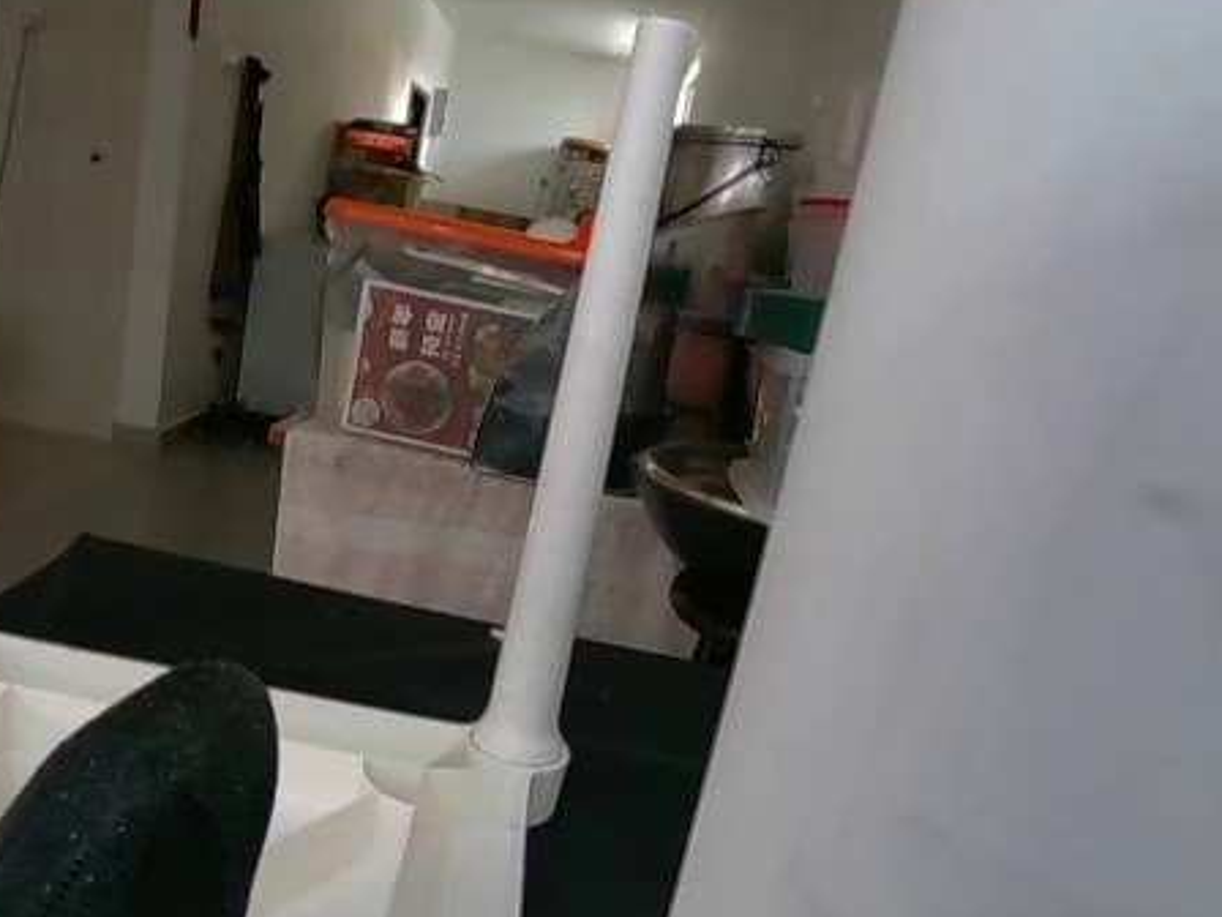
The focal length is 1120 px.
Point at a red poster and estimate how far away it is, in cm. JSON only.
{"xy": [432, 350], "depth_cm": 134.5}
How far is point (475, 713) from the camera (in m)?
0.71
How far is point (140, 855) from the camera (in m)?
0.08
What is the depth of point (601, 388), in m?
0.49
